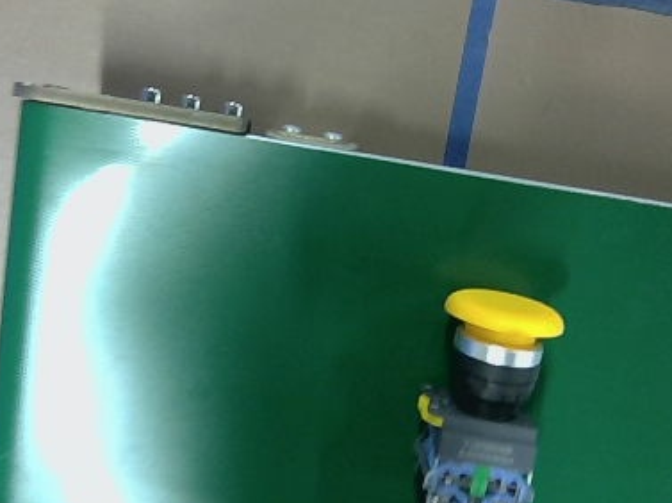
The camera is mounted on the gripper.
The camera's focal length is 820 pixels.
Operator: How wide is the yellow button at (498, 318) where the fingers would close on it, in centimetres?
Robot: 1.9 centimetres
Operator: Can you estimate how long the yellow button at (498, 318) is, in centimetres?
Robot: 4.2 centimetres
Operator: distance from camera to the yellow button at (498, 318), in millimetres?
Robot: 283 millimetres
